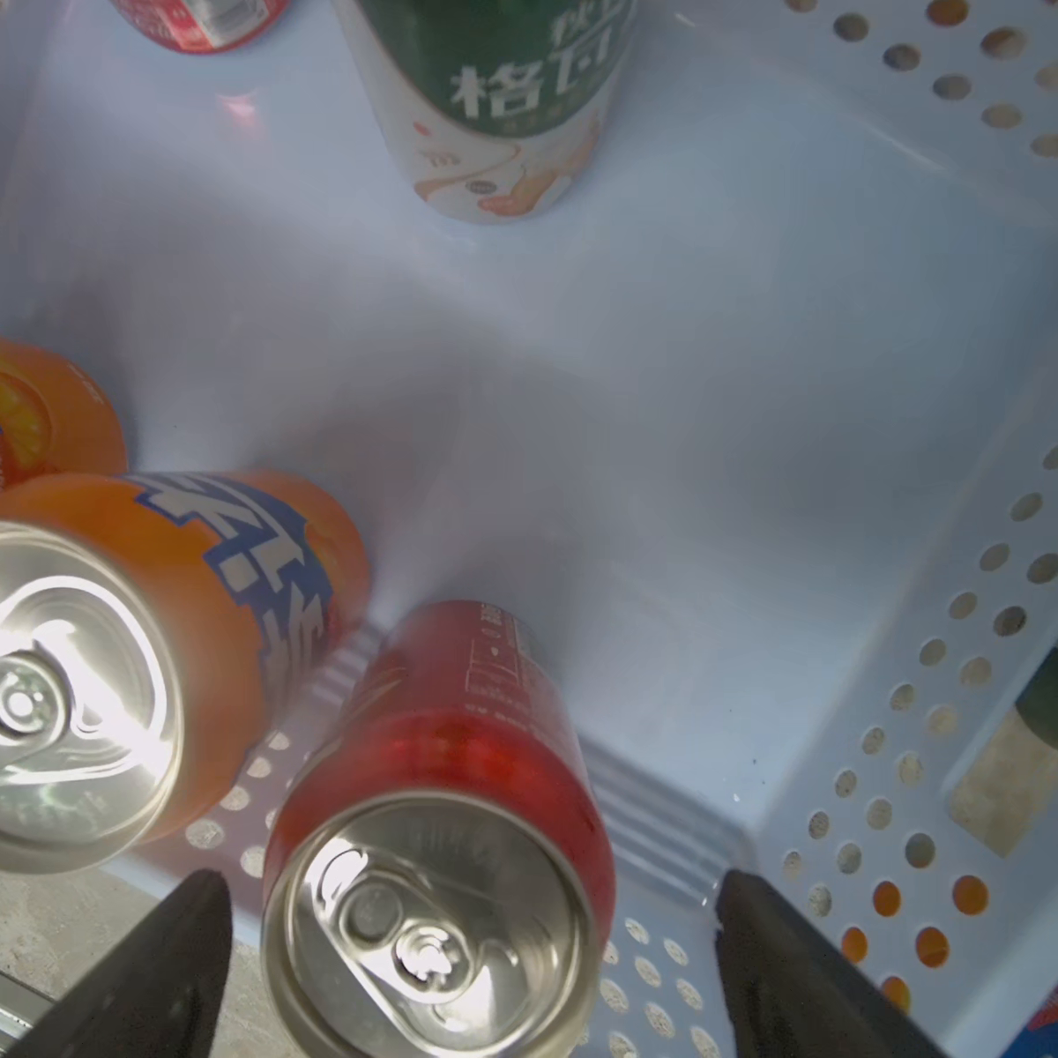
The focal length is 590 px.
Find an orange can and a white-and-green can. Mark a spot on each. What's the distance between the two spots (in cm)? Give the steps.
Orange can: at (82, 644), depth ≈ 9.4 cm
White-and-green can: at (488, 78), depth ≈ 10.4 cm
Difference in the image plane ≈ 11.2 cm
Depth difference = 10.4 - 9.4 = 1.0 cm
Straight-line distance = sqrt(difference in the image plane^2 + depth difference^2) = sqrt(11.2^2 + 1.0^2) = 11.2 cm
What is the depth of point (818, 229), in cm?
17.9
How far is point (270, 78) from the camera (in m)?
0.181
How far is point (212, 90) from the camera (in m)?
0.182
